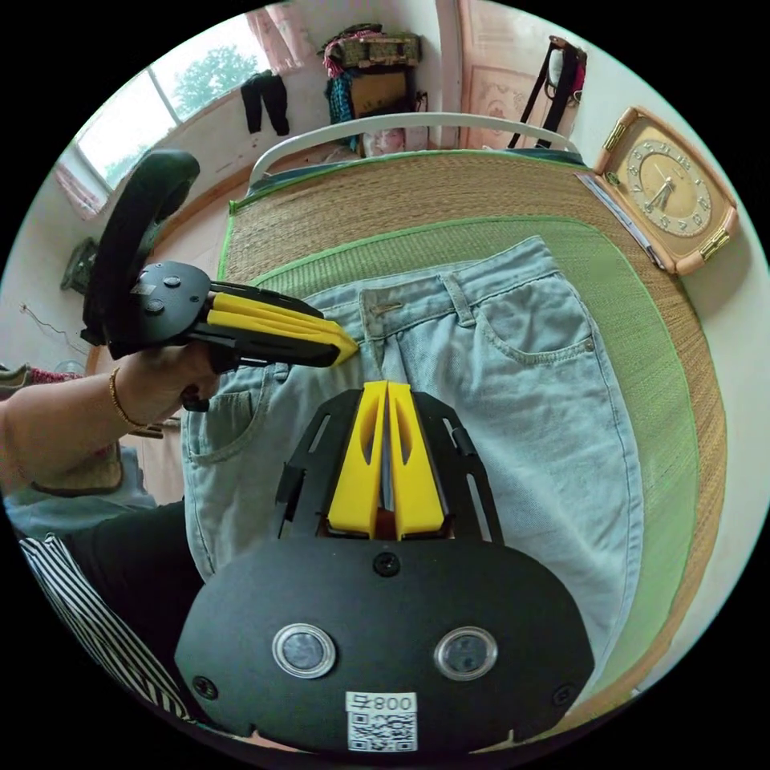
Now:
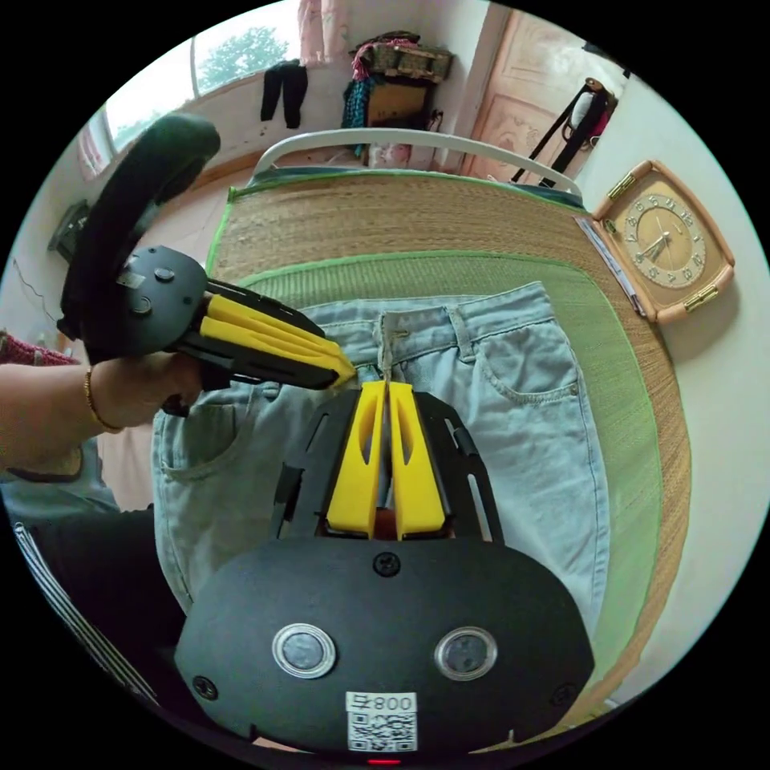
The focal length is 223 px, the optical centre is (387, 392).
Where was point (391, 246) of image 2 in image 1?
[385, 227]
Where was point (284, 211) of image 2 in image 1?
[283, 213]
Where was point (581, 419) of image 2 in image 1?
[600, 377]
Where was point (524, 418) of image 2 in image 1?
[535, 379]
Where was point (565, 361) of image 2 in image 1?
[575, 315]
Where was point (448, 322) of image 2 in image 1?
[444, 289]
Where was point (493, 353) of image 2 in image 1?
[495, 315]
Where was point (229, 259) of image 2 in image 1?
[238, 265]
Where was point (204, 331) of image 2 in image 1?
[210, 321]
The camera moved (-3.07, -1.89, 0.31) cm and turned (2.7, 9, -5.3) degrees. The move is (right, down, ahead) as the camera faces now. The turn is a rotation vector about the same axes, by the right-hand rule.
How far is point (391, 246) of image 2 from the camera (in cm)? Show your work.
Match in image 1: (385, 227)
Lens distortion: too large to triangulate
Depth by eye ≈ 28.2 cm
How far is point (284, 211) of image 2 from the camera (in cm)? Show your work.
Match in image 1: (283, 213)
Lens distortion: too large to triangulate
Depth by eye ≈ 28.7 cm
